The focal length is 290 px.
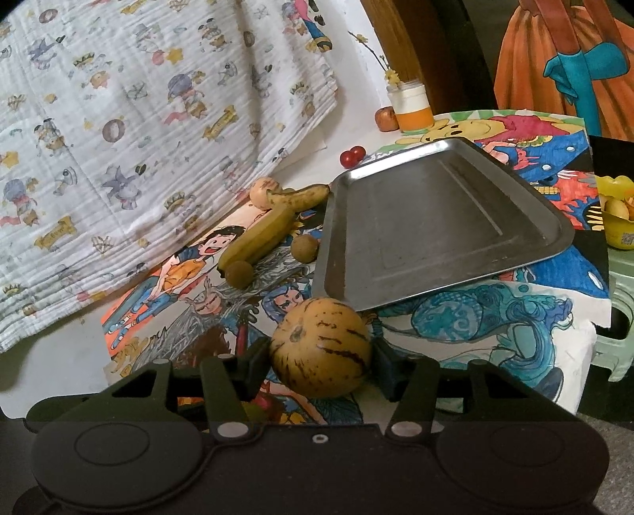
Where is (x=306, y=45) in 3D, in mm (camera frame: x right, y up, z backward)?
(-26, 460, -469)

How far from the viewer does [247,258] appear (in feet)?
1.00

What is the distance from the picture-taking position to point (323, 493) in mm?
39

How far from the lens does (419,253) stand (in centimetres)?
23.0

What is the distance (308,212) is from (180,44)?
1.163ft

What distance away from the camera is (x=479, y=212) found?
0.774 ft

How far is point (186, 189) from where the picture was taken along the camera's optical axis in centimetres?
40.8

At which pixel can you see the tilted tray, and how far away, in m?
[432, 222], 0.255 m

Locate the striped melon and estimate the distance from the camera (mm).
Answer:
(321,349), 129 mm

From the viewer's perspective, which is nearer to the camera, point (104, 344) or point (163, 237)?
point (104, 344)

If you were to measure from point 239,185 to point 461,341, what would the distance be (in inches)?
16.86

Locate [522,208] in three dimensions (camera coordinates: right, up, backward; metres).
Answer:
(0.175, 0.056, -0.208)

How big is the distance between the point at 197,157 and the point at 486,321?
1.425 ft

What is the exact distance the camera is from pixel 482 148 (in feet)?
1.09

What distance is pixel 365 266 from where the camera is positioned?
0.807 feet

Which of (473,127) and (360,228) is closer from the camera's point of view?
(360,228)

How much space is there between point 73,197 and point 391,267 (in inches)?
16.76

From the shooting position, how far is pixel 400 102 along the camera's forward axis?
0.52m
